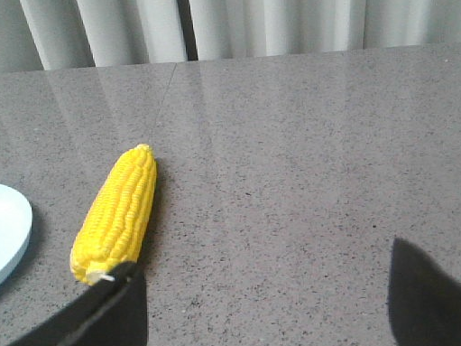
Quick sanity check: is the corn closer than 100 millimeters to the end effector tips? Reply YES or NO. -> NO
